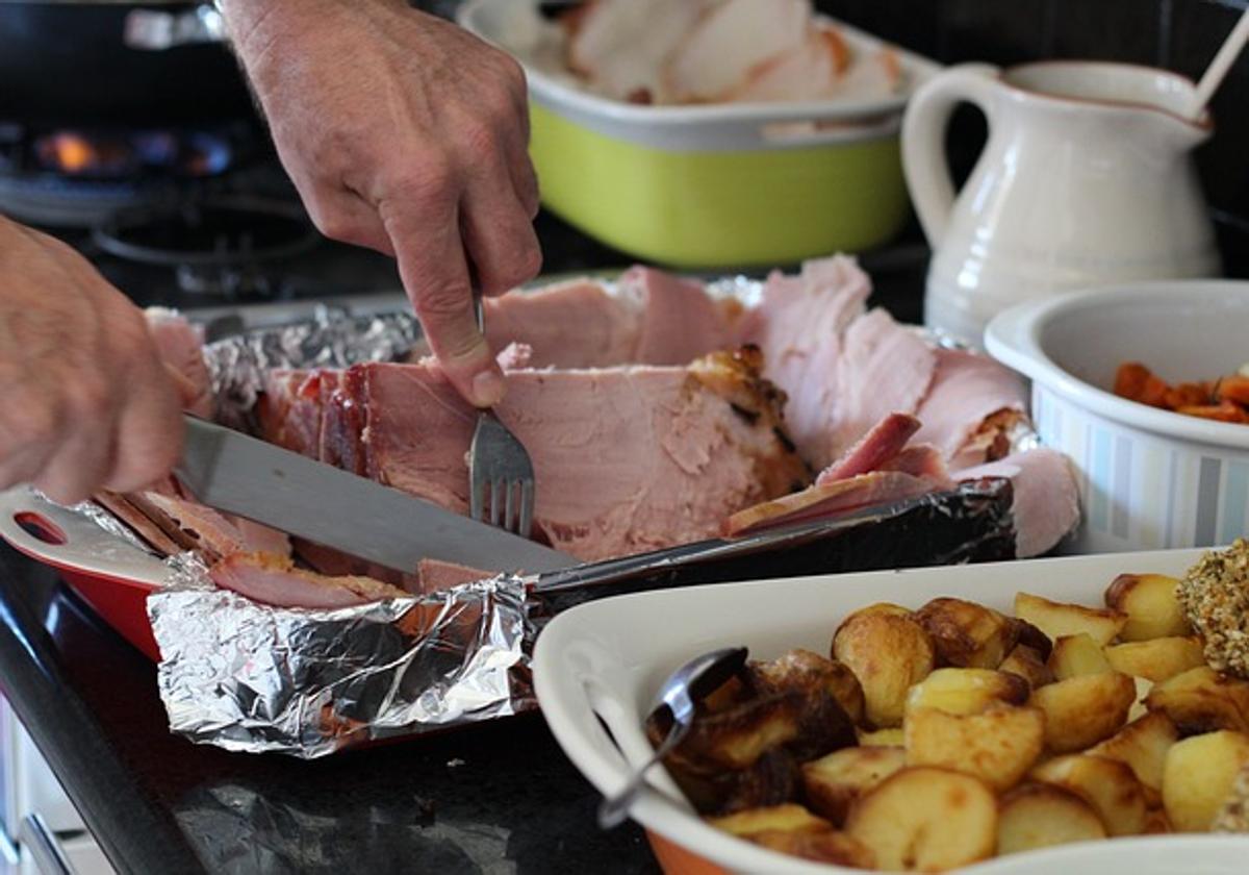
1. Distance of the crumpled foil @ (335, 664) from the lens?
113 centimeters
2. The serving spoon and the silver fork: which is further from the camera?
the silver fork
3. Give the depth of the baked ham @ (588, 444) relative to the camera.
130 centimeters
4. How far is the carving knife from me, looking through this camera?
119 centimeters
